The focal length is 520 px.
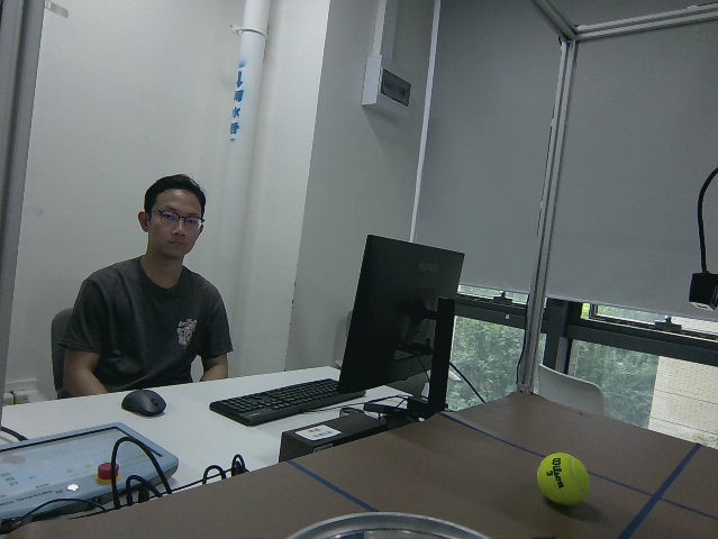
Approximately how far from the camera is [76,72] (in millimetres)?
2085

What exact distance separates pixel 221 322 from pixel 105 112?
111.0 cm

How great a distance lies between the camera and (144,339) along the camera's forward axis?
1.551m

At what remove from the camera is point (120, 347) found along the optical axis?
153.0 cm

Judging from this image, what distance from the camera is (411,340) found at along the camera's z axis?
120.3 cm

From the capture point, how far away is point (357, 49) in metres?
2.520

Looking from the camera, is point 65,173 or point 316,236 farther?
point 316,236

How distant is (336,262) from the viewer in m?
2.562

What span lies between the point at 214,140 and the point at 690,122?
84.58 inches

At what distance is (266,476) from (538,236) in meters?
0.939

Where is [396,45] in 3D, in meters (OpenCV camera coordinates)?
(0.196, -1.183, 2.755)

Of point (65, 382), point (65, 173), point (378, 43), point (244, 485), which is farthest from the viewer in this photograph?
point (378, 43)

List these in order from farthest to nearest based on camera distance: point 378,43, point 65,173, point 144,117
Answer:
1. point 378,43
2. point 144,117
3. point 65,173

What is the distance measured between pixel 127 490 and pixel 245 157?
2.005 metres

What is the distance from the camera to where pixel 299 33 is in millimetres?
2420

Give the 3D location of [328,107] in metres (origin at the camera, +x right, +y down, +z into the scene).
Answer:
(-0.140, -0.748, 2.405)

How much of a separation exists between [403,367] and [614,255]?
62.55 inches

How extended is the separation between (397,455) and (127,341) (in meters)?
1.031

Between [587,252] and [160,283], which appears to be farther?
[587,252]

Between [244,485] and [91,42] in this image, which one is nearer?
[244,485]

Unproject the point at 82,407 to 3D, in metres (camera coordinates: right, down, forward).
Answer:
(-0.601, 0.300, 1.132)

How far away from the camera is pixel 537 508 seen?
2.290 ft

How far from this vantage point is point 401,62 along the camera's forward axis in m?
2.804
